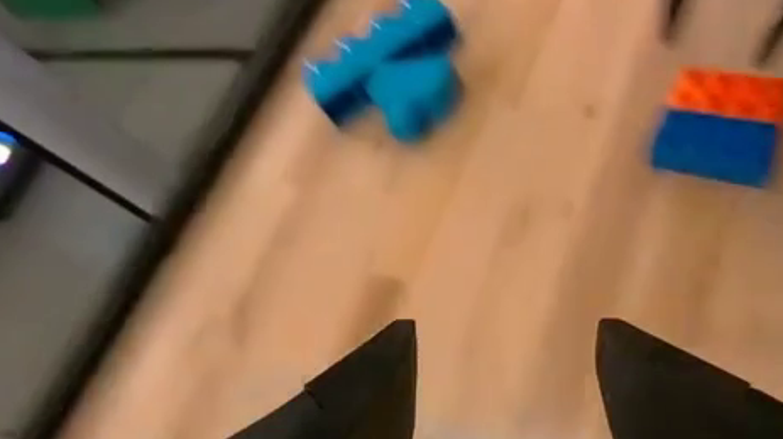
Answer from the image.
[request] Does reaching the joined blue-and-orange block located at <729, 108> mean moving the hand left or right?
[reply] right
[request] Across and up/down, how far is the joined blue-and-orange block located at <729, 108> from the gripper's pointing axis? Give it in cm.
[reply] 14.6 right / 2.6 up
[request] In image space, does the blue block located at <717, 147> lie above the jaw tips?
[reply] yes
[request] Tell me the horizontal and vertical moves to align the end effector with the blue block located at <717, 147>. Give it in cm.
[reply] 13.5 right / 0.6 up
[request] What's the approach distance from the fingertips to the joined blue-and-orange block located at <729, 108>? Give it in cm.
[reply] 22.4
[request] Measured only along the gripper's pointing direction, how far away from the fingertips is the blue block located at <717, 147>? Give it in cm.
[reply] 20.8
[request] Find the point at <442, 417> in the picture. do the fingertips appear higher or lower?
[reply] higher
